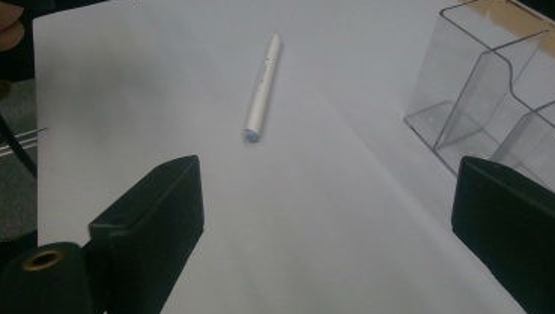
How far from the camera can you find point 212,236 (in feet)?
0.749

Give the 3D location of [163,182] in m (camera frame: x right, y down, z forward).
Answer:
(-0.026, 0.006, 0.077)

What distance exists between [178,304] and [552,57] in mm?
288

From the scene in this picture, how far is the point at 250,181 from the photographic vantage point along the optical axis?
25.5 centimetres

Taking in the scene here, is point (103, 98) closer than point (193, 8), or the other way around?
point (103, 98)

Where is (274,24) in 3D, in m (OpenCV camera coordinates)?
(-0.003, -0.160, 0.392)

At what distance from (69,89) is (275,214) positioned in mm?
244

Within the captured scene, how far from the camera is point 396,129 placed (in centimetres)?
28.3

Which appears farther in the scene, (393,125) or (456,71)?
(393,125)

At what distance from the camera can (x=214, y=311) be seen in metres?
0.199

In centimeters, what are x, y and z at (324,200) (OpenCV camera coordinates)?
(3.5, 3.2, 24.3)

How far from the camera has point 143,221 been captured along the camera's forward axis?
0.064 meters

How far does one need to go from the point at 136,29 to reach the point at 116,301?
39.4cm

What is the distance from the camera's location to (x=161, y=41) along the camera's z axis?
1.223ft

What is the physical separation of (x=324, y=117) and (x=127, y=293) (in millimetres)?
249

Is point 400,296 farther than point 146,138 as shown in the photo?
No

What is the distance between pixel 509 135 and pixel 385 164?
8.9 cm

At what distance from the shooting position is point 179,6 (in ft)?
1.377

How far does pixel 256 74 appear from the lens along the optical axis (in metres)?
0.335

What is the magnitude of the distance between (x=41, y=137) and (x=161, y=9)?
219mm

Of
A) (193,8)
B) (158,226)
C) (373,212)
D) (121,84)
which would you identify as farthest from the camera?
(193,8)

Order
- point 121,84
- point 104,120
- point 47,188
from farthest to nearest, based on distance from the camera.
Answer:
point 121,84 > point 104,120 > point 47,188

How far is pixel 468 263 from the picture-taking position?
0.210m
